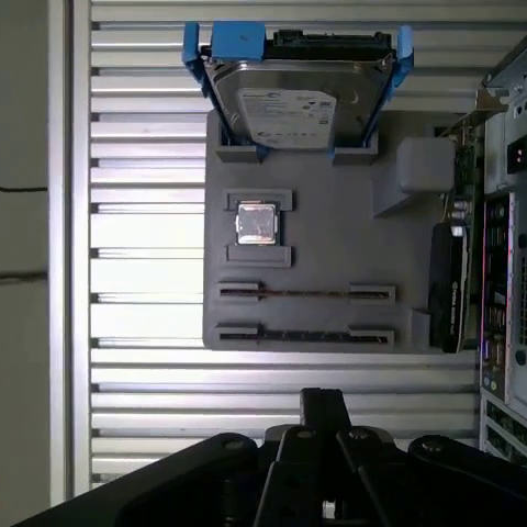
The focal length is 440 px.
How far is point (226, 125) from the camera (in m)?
0.314
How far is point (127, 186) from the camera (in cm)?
37.5
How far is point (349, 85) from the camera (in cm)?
24.0
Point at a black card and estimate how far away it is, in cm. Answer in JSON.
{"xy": [445, 290], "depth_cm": 30.1}
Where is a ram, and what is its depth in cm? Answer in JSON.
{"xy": [307, 292], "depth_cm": 36.4}
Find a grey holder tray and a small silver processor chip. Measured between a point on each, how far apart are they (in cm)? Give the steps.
Grey holder tray: at (324, 235), depth ≈ 36.6 cm
Small silver processor chip: at (259, 223), depth ≈ 35.5 cm
Gap across the image ≈ 5.4 cm
Depth gap = 36.6 − 35.5 = 1.1 cm
Distance = √(gap across the image² + depth gap²) = √(5.4² + 1.1²) = 5.5 cm
